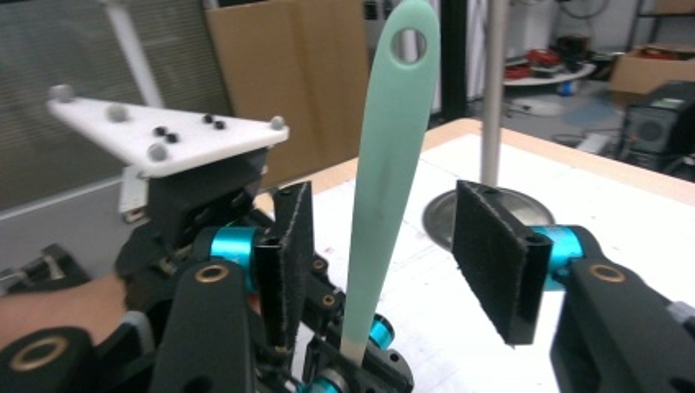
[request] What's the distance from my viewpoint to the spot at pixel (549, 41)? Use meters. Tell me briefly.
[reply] The spot at pixel (549, 41) sits about 2.91 m away.
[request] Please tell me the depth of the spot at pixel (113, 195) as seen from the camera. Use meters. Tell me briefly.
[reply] 2.08 m.
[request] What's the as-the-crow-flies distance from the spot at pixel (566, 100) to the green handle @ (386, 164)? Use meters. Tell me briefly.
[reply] The distance is about 2.90 m.
